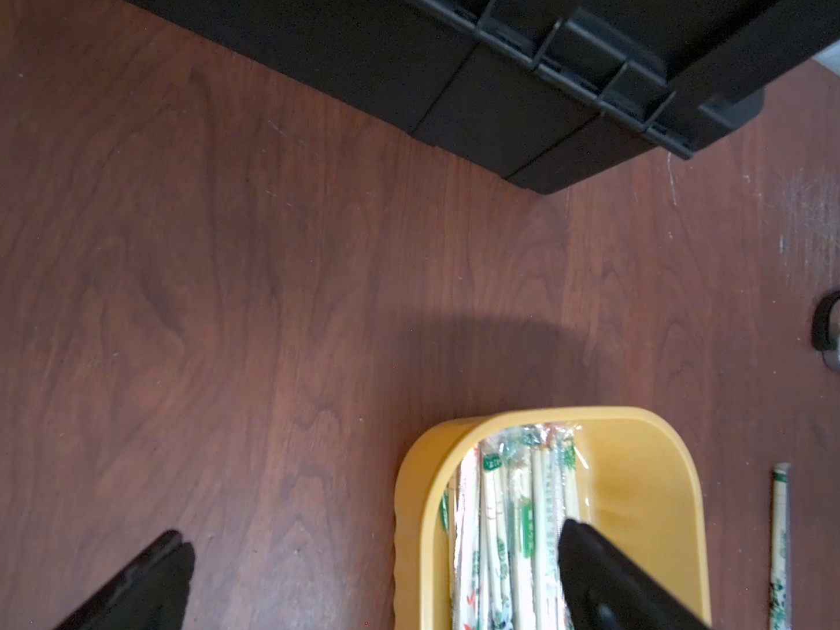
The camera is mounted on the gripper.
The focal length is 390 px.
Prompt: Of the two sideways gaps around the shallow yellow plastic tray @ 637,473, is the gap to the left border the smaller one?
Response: no

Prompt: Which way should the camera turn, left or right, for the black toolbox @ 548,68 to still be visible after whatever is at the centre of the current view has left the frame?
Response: right

